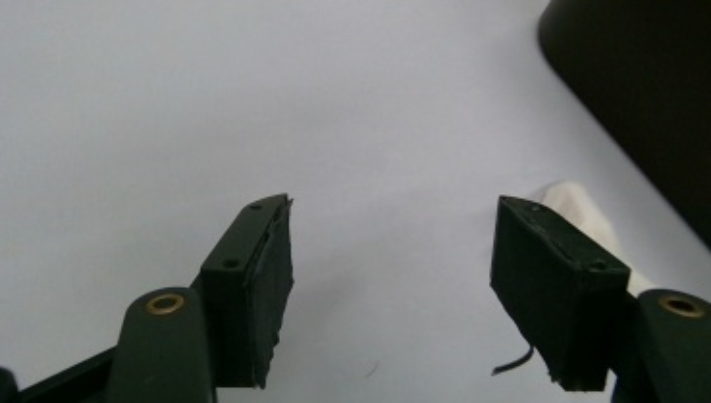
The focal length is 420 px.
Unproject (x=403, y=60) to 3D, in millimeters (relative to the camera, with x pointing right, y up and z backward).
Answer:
(22, 65, -193)

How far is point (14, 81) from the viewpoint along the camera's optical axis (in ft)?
0.515

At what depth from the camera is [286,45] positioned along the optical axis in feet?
0.610

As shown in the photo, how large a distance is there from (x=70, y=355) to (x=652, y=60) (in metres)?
0.224

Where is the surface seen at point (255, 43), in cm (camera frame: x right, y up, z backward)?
(-4.4, 6.9, -18.4)

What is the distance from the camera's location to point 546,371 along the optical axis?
13.6cm

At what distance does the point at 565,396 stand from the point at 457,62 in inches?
5.70

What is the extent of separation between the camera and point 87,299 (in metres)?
0.126

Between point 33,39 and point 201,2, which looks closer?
point 33,39

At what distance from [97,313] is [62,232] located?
0.101ft

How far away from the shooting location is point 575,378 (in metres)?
0.072

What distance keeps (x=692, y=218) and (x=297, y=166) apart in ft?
0.523

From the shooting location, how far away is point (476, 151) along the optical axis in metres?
0.174

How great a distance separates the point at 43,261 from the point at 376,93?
135 mm

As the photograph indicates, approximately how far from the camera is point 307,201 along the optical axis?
0.499 ft

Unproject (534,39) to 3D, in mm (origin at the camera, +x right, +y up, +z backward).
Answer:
(92, 83, -214)

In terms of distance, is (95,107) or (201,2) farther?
(201,2)

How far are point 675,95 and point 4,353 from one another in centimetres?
23.9

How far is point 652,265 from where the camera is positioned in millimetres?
161

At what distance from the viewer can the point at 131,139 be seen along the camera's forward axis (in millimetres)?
153
